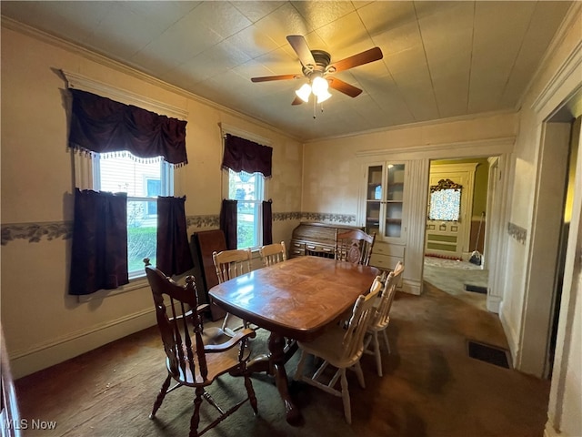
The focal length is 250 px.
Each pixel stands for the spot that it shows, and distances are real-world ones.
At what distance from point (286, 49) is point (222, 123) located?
1.53 metres

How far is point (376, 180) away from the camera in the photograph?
4.19 metres

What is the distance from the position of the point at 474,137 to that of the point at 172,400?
436 centimetres

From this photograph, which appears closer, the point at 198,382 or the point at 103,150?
the point at 198,382

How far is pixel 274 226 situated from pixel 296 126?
65.9 inches

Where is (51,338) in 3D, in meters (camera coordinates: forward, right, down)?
(2.00, -1.93, 0.96)

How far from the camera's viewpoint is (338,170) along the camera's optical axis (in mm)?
4457

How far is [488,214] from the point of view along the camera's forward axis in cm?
528

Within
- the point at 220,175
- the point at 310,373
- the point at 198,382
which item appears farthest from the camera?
the point at 220,175

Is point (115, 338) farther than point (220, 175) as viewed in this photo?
No

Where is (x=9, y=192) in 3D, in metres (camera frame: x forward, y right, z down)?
(1.76, -2.00, -0.18)

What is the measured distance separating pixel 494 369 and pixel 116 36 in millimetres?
4046

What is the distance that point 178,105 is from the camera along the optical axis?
2.77 meters

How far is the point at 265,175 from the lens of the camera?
155 inches

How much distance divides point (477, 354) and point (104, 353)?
11.1 ft

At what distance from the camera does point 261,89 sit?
8.79 feet

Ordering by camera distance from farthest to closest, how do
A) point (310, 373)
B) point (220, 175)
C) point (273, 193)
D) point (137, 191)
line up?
point (273, 193)
point (220, 175)
point (137, 191)
point (310, 373)

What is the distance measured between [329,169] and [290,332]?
365 cm

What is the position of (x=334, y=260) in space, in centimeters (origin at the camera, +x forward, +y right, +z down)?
(274, 48, 47)

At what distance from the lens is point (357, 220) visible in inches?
169

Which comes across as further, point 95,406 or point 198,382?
point 95,406

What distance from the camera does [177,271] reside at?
110 inches

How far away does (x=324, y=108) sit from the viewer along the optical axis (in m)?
3.17
